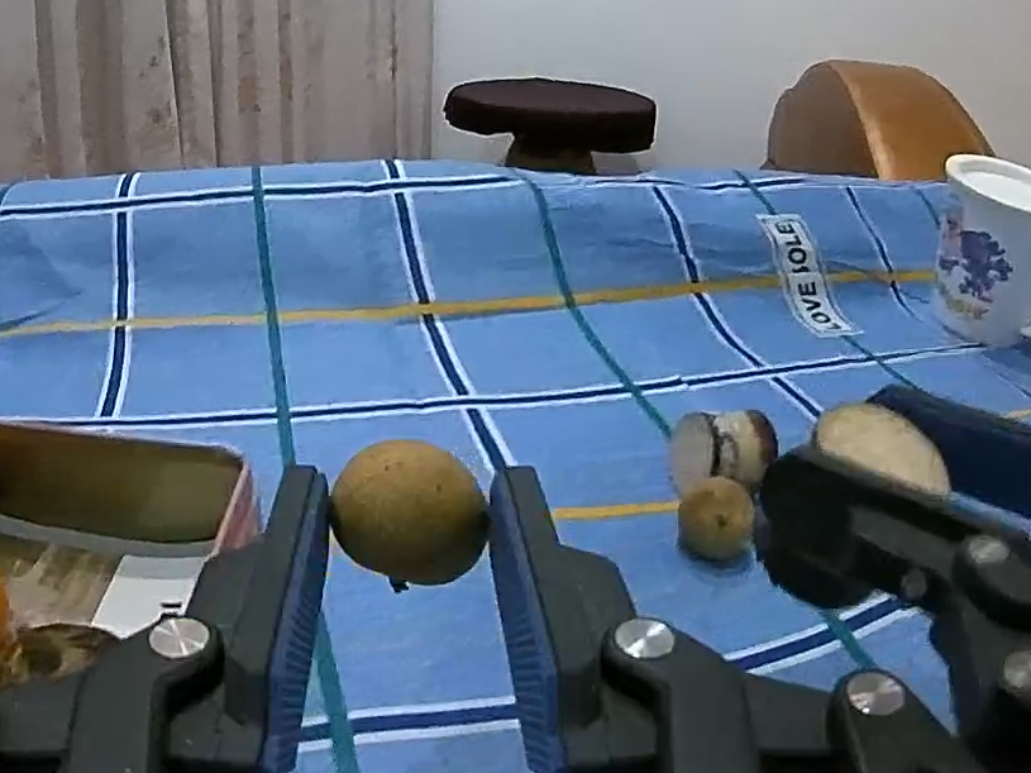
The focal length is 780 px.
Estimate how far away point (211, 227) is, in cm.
41.1
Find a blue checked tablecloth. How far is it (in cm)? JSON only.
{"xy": [167, 280], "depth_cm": 39.7}
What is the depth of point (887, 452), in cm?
12.8
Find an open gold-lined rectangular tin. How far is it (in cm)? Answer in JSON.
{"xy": [91, 451], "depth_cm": 22.6}
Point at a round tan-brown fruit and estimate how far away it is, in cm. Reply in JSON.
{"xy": [410, 513], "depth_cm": 11.8}
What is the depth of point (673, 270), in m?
0.42
